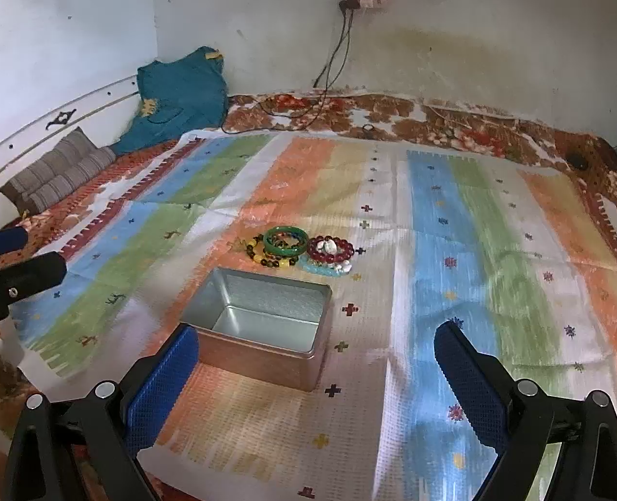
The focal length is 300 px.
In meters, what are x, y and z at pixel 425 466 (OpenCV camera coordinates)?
(0.098, 0.188, 0.192)

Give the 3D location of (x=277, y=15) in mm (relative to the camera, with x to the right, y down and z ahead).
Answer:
(-133, -903, 880)

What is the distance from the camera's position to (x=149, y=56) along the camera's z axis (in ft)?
3.39

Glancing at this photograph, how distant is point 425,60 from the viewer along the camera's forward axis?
0.85 metres

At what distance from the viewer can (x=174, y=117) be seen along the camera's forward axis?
89.5 cm

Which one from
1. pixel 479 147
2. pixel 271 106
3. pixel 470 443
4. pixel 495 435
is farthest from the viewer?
pixel 271 106

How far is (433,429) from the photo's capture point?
0.23 m

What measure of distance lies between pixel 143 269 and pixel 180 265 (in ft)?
0.22

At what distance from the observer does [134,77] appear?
39.05 inches

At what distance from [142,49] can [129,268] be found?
119.8 centimetres

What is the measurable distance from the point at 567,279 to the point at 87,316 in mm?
767

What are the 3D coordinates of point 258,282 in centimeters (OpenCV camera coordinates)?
(-5.7, 3.6, 33.4)

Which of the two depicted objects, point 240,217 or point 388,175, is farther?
point 388,175

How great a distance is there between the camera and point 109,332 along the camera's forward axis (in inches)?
12.70

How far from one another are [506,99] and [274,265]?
1047 mm

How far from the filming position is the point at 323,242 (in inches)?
17.56

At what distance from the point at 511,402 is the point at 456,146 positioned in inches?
35.09

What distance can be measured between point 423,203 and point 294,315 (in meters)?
0.35

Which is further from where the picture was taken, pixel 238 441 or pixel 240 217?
pixel 240 217

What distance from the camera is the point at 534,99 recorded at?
763 mm

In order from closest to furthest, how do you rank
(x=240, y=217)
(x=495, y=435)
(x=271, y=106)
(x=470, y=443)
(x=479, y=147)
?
(x=495, y=435), (x=470, y=443), (x=240, y=217), (x=479, y=147), (x=271, y=106)

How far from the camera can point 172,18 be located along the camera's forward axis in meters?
0.96

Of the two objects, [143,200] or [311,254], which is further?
[143,200]
